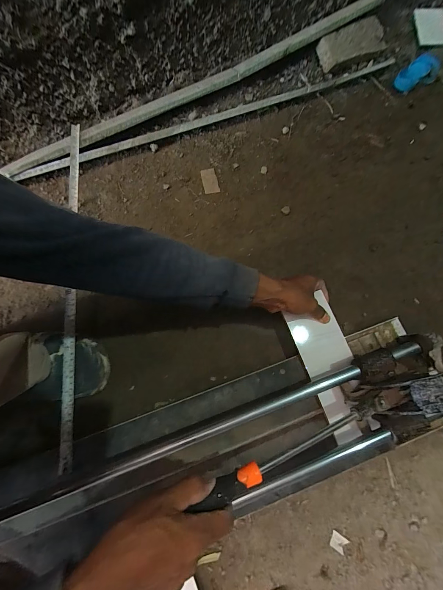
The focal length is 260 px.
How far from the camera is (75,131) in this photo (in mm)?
600

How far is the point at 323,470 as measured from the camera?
43.3 centimetres

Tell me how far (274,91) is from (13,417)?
0.989 meters

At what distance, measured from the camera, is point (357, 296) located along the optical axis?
22.07 inches

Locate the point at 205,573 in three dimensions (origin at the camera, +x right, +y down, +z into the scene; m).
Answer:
(-0.026, 0.449, 0.420)

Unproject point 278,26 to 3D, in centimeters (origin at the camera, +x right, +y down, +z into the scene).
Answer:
(14.0, -66.5, 64.5)

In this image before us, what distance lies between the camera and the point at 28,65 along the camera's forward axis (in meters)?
0.506

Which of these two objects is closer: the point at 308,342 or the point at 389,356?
the point at 389,356

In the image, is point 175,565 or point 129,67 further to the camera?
point 129,67

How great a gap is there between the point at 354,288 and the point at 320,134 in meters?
0.432

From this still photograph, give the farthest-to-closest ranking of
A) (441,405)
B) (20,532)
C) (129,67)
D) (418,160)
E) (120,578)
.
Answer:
(418,160), (129,67), (20,532), (441,405), (120,578)

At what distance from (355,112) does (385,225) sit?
1.133ft

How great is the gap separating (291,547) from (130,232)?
556mm

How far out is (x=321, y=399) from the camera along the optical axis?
17.96 inches

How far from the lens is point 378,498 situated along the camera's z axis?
457 millimetres

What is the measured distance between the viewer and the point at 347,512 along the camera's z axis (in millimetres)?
451

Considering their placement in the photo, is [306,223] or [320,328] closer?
[320,328]

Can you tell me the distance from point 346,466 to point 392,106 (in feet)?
2.920

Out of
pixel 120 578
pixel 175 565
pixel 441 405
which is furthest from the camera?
pixel 441 405

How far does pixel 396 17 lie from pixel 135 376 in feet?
3.917

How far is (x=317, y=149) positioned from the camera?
0.678 m

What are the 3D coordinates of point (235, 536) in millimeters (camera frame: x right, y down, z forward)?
(23, 407, 438)

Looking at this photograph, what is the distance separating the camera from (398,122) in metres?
0.703
